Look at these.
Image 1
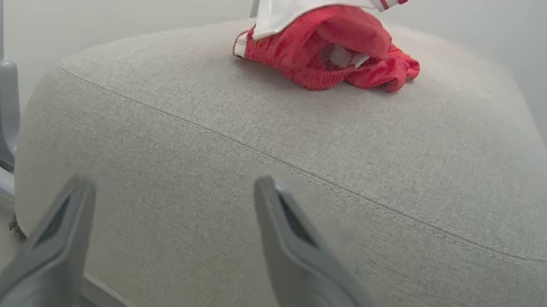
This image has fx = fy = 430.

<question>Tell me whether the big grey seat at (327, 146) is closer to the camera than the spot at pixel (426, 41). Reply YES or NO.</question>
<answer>YES</answer>
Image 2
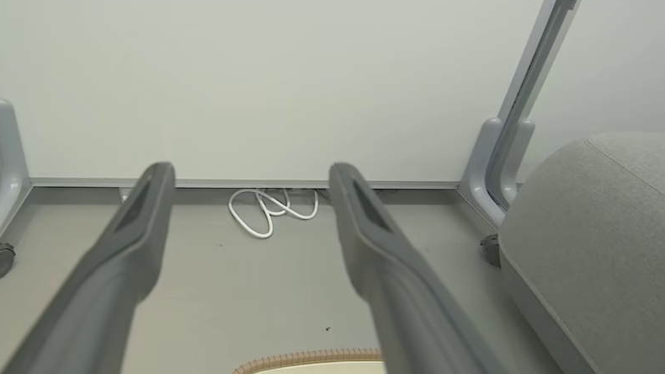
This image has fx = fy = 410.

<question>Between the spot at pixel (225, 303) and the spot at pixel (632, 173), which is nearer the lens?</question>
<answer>spot at pixel (632, 173)</answer>
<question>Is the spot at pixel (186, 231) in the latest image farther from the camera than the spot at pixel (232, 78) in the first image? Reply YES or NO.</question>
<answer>YES</answer>
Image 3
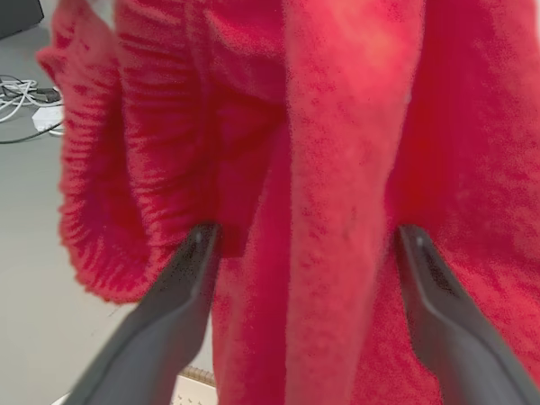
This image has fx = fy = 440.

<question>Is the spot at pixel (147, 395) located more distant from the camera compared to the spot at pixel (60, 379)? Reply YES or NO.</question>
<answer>NO</answer>
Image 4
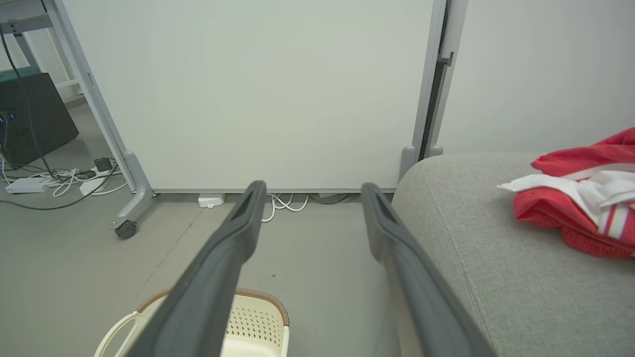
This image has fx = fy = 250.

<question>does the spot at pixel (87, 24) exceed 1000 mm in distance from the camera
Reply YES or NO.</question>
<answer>NO</answer>
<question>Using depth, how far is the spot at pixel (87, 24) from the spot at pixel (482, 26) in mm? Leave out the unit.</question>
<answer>1017</answer>
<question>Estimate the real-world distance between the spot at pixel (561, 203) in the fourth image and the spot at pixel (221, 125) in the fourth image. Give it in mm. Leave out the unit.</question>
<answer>769</answer>
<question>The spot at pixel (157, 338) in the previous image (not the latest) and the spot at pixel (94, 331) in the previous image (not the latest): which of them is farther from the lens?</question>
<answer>spot at pixel (94, 331) in the previous image (not the latest)</answer>
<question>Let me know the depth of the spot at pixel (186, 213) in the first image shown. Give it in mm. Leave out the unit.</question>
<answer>361</answer>
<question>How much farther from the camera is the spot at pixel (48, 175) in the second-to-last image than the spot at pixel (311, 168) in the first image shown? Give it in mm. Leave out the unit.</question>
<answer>692</answer>
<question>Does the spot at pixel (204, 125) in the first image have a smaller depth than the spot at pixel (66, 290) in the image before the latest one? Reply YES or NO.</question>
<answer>YES</answer>
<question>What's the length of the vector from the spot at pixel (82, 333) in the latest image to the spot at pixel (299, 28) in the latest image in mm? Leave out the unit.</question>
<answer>903</answer>
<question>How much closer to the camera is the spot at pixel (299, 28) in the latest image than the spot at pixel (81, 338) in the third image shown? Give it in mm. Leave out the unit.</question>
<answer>91</answer>
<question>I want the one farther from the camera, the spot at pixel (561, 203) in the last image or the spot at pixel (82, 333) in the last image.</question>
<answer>spot at pixel (82, 333) in the last image</answer>
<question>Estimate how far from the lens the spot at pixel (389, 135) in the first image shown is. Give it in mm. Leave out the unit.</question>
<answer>384</answer>
